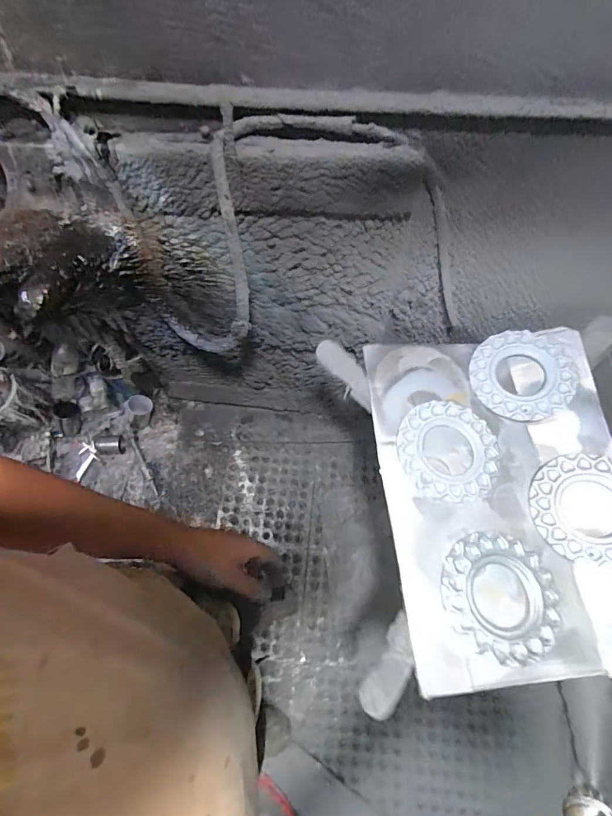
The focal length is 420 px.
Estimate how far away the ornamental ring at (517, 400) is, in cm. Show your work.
Opposite edges: (468, 376), (578, 376)
Real size ≈ 18.6 cm
Apparent size = 578 − 468 = 110 px
Depth = focal length × real size ÷ apparent size = 420 × 18.6 ÷ 110 = 71.0 cm
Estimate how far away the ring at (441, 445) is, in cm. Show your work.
Opposite edges: (396, 451), (500, 451)
Real size ≈ 16.2 cm
Apparent size = 500 − 396 = 104 px
Depth = focal length × real size ÷ apparent size = 420 × 16.2 ÷ 104 = 65.4 cm
